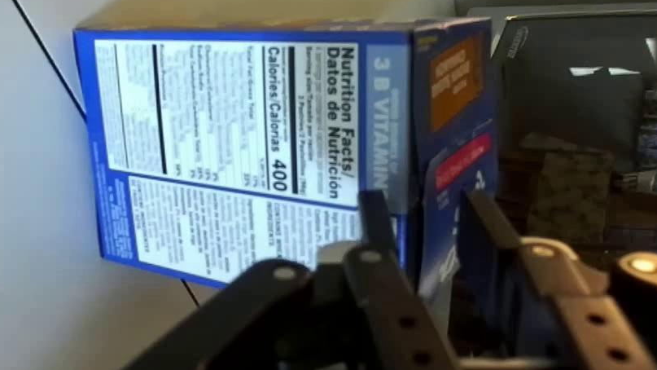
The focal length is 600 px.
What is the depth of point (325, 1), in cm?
39.1
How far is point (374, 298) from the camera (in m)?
0.106
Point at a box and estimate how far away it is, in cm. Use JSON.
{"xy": [260, 120], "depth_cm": 18.9}
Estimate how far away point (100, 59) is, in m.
0.220
